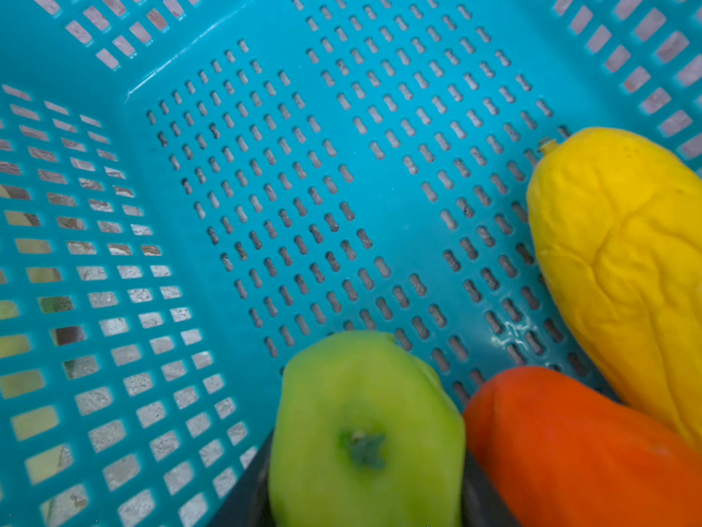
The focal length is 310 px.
Q1. Where along the depth axis is the spot at pixel column 49, row 207, counting from the camera?
[A] 2.8 cm
[B] 11.6 cm
[C] 23.8 cm
[D] 5.7 cm
A1. B

Q2. Find the distance between the spot at pixel column 251, row 369 and the camera.
[A] 14.5 cm
[B] 34.0 cm
[C] 22.2 cm
A2. A

Q3. Which has the larger distance to the camera, the spot at pixel column 415, row 62 or the spot at pixel column 646, row 434?
[A] the spot at pixel column 646, row 434
[B] the spot at pixel column 415, row 62
A3. B

Q4. What distance separates the spot at pixel column 519, row 8 from the camera?
[A] 14.1 cm
[B] 9.8 cm
A4. A

Q5. The spot at pixel column 415, row 62 to the spot at pixel column 669, row 351, how far?
[A] 8.2 cm
[B] 4.6 cm
[C] 14.5 cm
[D] 25.7 cm
A5. C

Q6. Need depth of the spot at pixel column 566, row 204 from the camera.
[A] 6.1 cm
[B] 10.0 cm
A6. B

Q7. Guess how far the spot at pixel column 669, row 351 is from the lens.
[A] 2.5 cm
[B] 1.3 cm
[C] 4.7 cm
[D] 8.7 cm
A7. D

